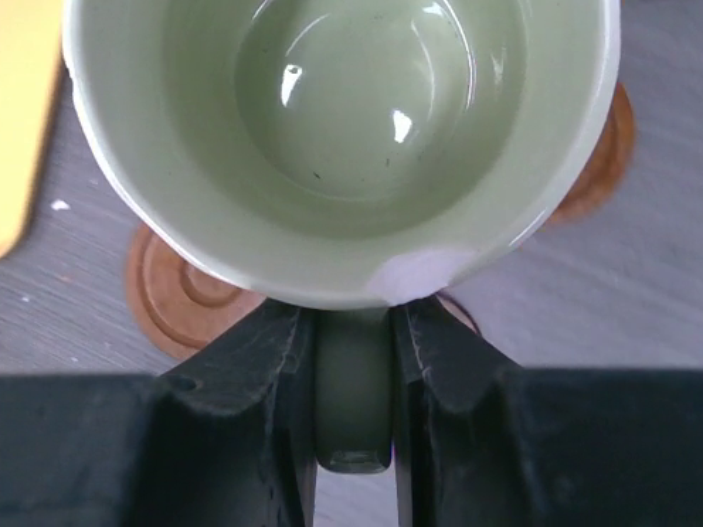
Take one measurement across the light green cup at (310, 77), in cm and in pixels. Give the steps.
Physical size ≈ 8.5 cm
Edges: (72, 77), (615, 77)
Size in pixels = 615 - 72 = 543 px
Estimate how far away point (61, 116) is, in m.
0.385
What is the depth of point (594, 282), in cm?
35.4
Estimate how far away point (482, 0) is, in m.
0.126
